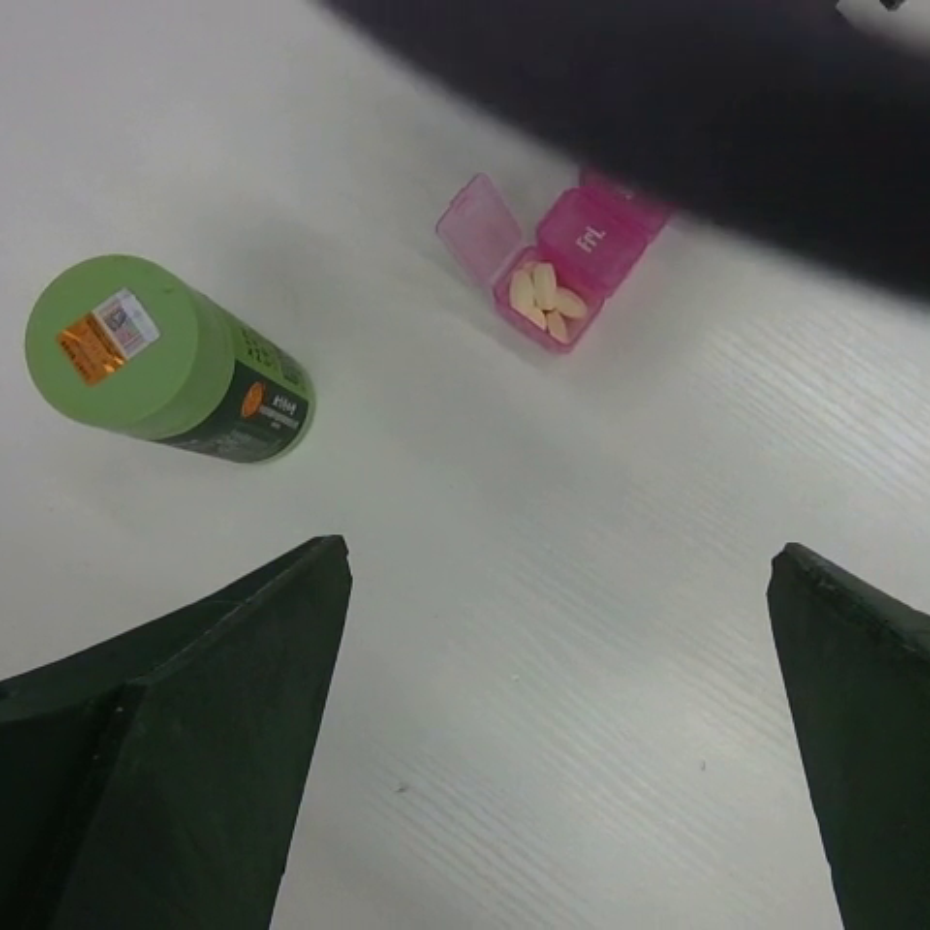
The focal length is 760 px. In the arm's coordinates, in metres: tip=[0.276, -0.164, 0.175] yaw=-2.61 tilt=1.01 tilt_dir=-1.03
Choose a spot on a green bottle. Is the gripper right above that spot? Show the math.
Green bottle: pixel (163, 363)
Spot straight below the gripper: (570, 569)
Offset right in the image ≈ -0.110 m
Offset up in the image ≈ 0.055 m
Image right, in the arm's axes = (cos(yaw), sin(yaw)) = (cos(-2.61), sin(-2.61)) = (-0.862, -0.507)
Image up, in the arm's axes = (-sin(yaw), cos(yaw)) = (0.507, -0.862)
Move = offset right × image right + offset up × image up = -0.110 × (-0.862, -0.507) + 0.055 × (0.507, -0.862) = (0.123, 0.008) m
New position = tip + move = (0.276, -0.164) + (0.123, 0.008) = (0.399, -0.156) m
Distance to move = √(0.123² + 0.008²) = 0.123 m
Lined up (within 0.02 m)? 0.123 ≥ 0.02, so no
